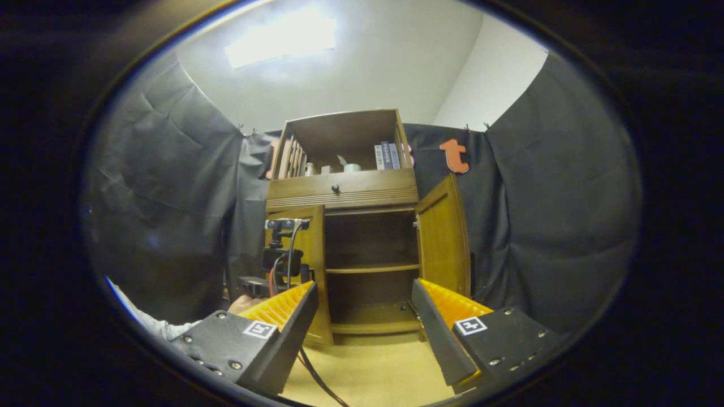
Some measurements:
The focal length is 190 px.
Query: Which one's further back, the spot at pixel x=354, y=247 or the spot at pixel x=430, y=242?
Result: the spot at pixel x=354, y=247
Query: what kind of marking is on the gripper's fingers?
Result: each one has a square black and white marker that looks like a printed tag.
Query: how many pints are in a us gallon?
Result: there are 8 us pints in a us gallon.
Query: Would you say the spot at x=345, y=192 sits under 100 cm away from the camera? Write 1 for yes and 0 for no.
Result: 1
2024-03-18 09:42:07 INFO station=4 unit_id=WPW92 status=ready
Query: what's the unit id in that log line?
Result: WPW92
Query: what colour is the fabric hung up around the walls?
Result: black
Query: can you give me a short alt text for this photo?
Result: fisheye view of a gripper facing an open wooden cabinet
